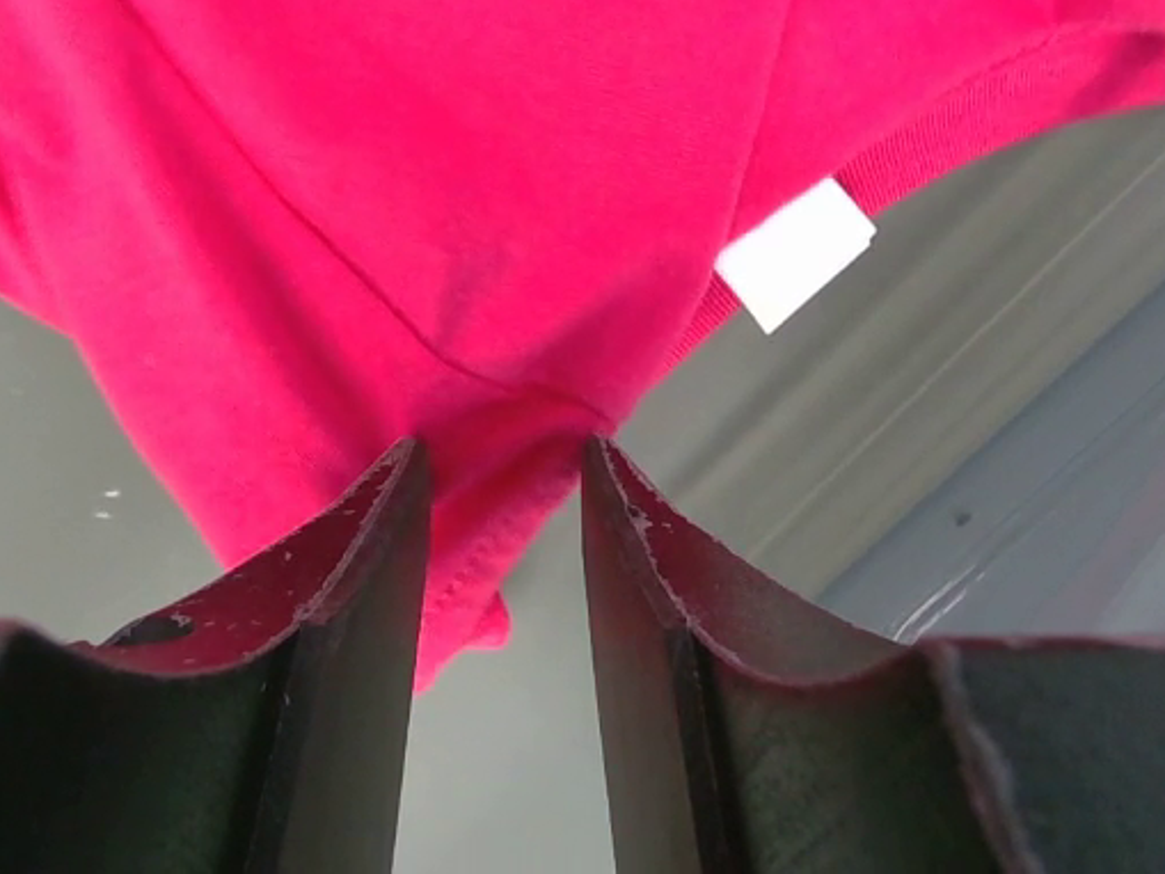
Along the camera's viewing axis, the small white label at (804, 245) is 15.9 cm out.
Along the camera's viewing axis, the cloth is 13.2 cm out.
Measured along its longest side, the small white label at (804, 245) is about 2.6 cm.
